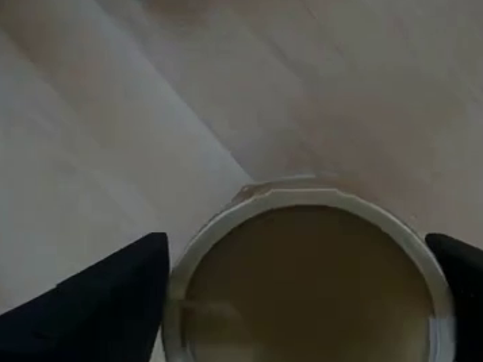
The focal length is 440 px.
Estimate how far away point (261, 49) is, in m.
0.193
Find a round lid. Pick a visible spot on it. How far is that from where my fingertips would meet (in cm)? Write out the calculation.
Where the fingertips would meet: at (297, 249), depth ≈ 10.9 cm
Round lid: at (309, 288), depth ≈ 8.7 cm
Ahead = object depth - fingertip depth = 8.7 - 10.9 = -2.2 cm
Right of the fingertips ≈ 0.0 cm
Down from the fingertips ≈ 0.4 cm
Distance = sqrt(ahead^2 + right^2 + down^2) = sqrt((-2.2)^2 + 0.0^2 + 0.4^2) = 2.2 cm
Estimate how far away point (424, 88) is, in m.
0.187
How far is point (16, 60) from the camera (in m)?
0.205
